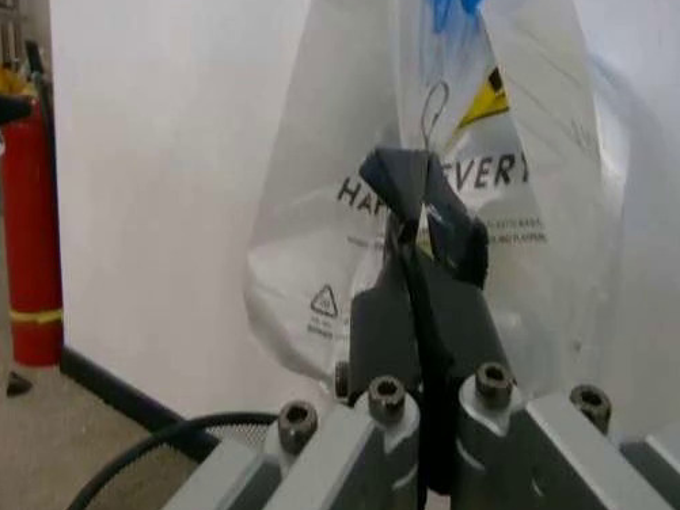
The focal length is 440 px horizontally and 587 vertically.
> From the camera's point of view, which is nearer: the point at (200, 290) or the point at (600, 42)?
the point at (600, 42)
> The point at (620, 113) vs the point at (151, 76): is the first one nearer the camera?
yes
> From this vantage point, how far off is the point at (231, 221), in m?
roughly 0.678 metres
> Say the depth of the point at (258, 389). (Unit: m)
roughly 0.687 metres
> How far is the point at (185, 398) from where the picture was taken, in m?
roughly 0.778 metres
